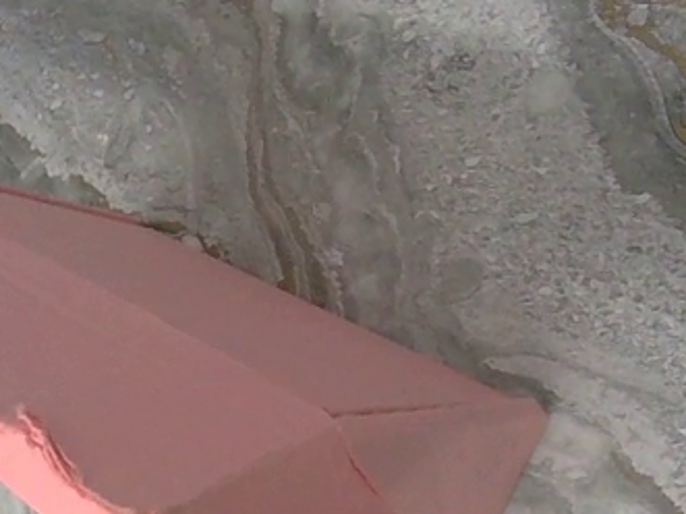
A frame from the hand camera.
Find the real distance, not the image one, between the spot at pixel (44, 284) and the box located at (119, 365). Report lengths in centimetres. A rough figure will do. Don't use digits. Three centimetres
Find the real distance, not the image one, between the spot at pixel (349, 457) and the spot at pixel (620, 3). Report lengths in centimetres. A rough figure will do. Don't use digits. Fifteen centimetres
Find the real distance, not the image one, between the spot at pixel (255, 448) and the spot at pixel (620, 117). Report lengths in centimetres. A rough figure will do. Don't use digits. Fifteen centimetres
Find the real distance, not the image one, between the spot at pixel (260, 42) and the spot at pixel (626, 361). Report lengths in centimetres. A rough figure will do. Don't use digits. Sixteen centimetres
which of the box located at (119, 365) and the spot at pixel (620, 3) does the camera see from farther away The spot at pixel (620, 3)
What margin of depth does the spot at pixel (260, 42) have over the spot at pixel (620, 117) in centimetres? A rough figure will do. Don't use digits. Six centimetres
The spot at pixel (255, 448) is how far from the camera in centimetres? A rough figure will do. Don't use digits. Eleven centimetres
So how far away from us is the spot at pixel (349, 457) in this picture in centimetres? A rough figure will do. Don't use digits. Twelve centimetres
